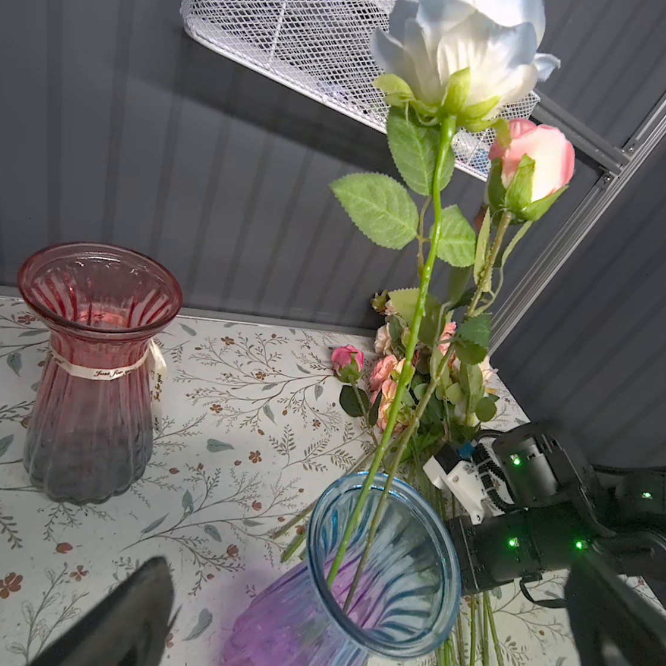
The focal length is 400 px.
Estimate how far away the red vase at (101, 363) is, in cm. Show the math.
True span ≈ 22.0 cm
Edges: (98, 244), (106, 498)
Span in the image = sqrt((106 - 98)^2 + (498 - 244)^2) = 254 px
Distance from the camera = focal length * true span / span in the image = 400 * 22.0 / 254 = 34.6 cm
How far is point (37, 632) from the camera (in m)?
0.307
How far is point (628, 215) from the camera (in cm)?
78.1
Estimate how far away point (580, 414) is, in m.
0.833
